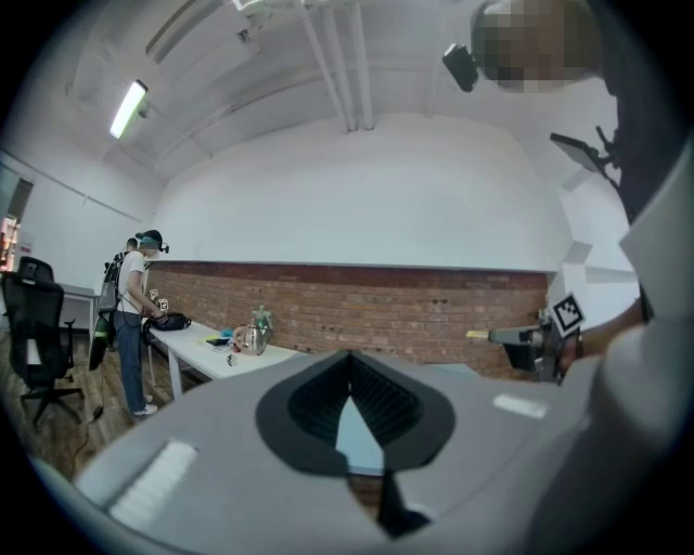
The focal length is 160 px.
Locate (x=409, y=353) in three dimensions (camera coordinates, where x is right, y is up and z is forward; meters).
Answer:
(0.413, -0.545, 1.000)

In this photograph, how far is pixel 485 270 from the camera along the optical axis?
1003mm

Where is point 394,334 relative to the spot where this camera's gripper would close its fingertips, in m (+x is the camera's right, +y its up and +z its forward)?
(0.304, -0.362, 0.935)

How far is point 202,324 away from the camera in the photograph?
1.352 meters

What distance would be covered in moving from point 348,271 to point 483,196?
3.853ft

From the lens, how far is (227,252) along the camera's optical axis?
127.1cm

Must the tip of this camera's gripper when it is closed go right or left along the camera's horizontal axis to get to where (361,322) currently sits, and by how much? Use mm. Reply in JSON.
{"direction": "right", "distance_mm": 88}

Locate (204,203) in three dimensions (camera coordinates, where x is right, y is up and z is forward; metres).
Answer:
(-1.698, 0.826, 1.505)

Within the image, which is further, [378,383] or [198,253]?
[198,253]

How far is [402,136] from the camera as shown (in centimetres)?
118.9

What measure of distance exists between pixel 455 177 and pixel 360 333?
1.373 meters

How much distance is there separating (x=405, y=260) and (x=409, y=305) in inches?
12.21

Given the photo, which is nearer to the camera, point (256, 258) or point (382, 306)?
point (382, 306)

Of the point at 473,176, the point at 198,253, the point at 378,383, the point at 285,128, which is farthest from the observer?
the point at 285,128

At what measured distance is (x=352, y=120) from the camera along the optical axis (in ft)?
3.884

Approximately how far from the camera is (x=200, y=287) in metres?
1.440

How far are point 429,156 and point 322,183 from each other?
0.912 m

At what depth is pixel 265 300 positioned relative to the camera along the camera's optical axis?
1259 mm

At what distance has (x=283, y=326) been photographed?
1.191 m

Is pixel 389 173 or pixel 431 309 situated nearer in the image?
pixel 431 309

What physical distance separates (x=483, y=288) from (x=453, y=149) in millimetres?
1197

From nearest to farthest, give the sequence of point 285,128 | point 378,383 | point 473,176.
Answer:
point 378,383 → point 473,176 → point 285,128

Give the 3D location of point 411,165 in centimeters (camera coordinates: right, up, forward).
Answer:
(50.1, 84.4, 111.3)

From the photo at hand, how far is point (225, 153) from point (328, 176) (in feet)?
5.933

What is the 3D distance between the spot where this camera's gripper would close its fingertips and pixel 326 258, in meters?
0.995

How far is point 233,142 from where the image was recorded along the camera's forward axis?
1.602 m

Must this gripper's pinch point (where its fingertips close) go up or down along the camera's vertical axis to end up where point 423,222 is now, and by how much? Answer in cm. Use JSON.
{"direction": "up", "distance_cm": 38.4}
